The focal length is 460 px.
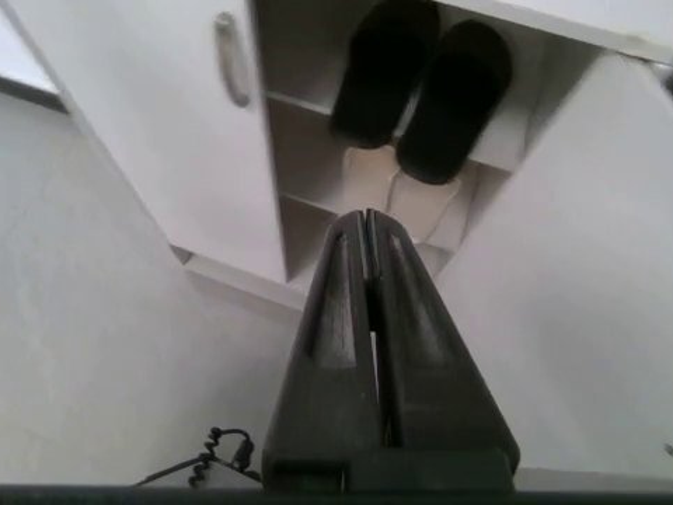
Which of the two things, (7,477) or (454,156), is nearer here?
(454,156)

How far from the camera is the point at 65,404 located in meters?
1.077

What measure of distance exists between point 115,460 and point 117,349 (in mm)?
252

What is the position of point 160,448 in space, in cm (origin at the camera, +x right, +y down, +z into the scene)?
(-40.6, 45.1, 105.1)

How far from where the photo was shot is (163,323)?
1109mm

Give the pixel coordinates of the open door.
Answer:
[589,267]

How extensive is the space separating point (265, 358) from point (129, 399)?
1.094 feet

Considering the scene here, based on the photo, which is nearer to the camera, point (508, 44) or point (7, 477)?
point (508, 44)

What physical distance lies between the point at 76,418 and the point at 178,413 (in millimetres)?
243

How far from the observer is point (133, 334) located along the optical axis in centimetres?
110.9

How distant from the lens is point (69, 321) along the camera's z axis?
44.37 inches

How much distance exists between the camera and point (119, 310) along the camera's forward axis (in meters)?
1.113

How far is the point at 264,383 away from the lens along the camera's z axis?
3.596 ft

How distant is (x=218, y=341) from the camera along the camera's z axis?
1.117 m

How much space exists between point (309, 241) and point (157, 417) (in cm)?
54.7

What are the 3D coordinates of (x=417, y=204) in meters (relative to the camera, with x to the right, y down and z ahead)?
(0.130, -0.079, 0.740)

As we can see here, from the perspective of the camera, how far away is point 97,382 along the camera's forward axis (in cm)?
108.9
